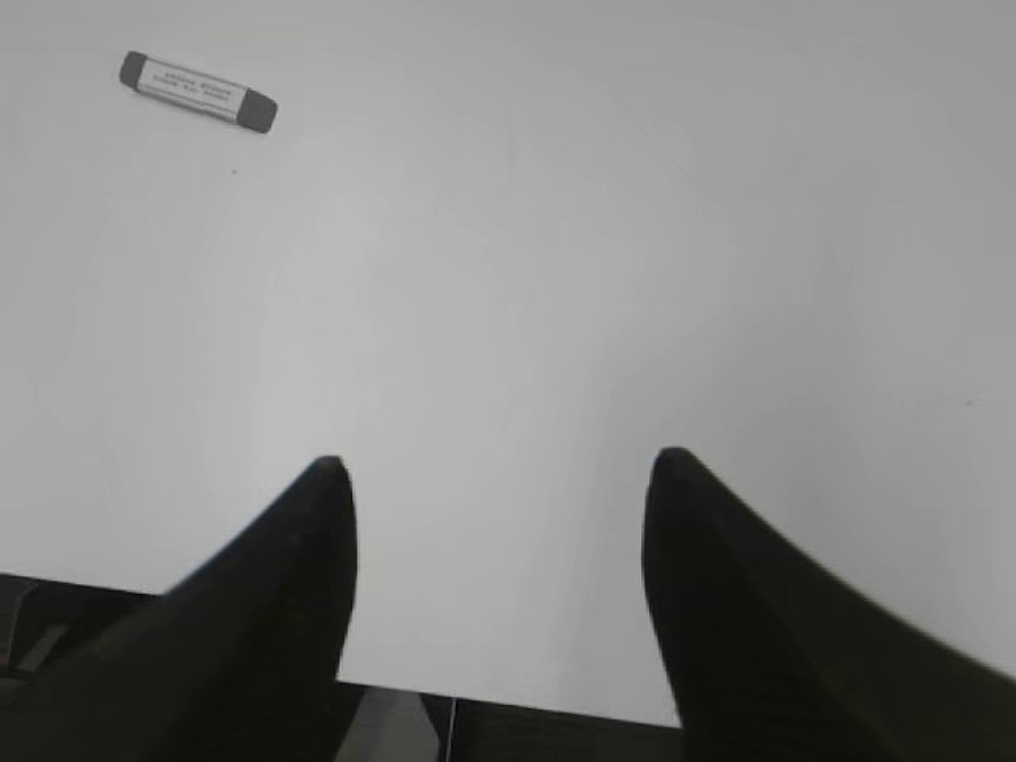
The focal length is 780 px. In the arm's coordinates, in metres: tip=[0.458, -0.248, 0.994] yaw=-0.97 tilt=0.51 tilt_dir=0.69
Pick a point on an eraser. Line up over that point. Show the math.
Eraser: pixel (170, 83)
Where the gripper would land: (518, 452)
Error right in the picture ≈ -0.147 m
Error up in the picture ≈ 0.158 m
Picture right, in the arm's axes = (cos(yaw), sin(yaw)) = (cos(-0.97), sin(-0.97)) = (0.565, -0.825)
Picture up, in the arm's axes = (-sin(yaw), cos(yaw)) = (0.825, 0.565)
Move = error right * picture right + error up * picture up = -0.147 * (0.565, -0.825) + 0.158 * (0.825, 0.565) = (0.047, 0.211) m
New position = tip + move = (0.458, -0.248) + (0.047, 0.211) = (0.505, -0.037) m
Distance to move = sqrt(0.047^2 + 0.211^2) = 0.216 m
Already lined up (within 0.02 m)? 0.216 >= 0.02, so no
